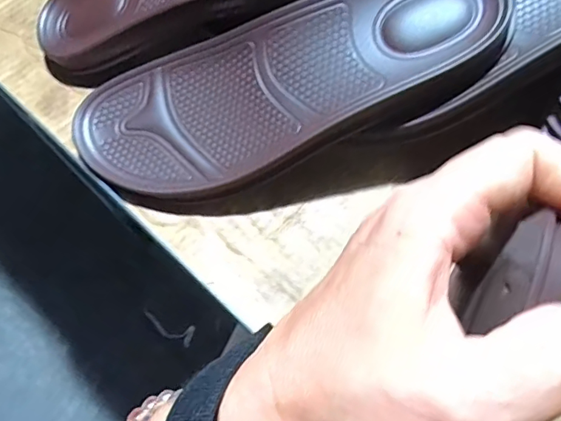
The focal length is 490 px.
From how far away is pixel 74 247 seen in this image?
1.154m

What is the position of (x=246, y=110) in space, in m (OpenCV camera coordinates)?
(-0.022, -0.064, 0.309)

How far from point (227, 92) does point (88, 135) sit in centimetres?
9.9

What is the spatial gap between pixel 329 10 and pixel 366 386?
237 millimetres

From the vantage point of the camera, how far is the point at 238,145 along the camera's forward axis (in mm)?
307

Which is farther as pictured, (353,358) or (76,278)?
(76,278)

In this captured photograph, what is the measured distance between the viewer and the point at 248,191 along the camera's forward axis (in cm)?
30.3

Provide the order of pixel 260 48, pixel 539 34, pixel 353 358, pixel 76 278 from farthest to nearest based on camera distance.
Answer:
pixel 76 278 → pixel 260 48 → pixel 539 34 → pixel 353 358

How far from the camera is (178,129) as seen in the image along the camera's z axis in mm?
322

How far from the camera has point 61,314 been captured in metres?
1.119

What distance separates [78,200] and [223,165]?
984mm

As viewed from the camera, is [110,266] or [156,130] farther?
[110,266]

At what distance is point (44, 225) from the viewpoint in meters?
1.179

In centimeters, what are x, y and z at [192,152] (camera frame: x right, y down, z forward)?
(-5.7, -3.8, 31.6)

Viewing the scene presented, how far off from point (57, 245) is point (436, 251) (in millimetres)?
1175

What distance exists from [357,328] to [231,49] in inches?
9.14

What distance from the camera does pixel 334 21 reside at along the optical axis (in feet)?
0.961

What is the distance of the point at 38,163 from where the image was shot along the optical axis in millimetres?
1220

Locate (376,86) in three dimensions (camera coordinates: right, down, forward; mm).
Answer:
(55, -71, 277)

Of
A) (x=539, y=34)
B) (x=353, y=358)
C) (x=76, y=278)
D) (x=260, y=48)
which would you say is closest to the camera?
(x=353, y=358)

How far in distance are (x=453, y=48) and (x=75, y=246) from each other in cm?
106.8

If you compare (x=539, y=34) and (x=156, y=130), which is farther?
(x=156, y=130)

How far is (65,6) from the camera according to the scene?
365 millimetres
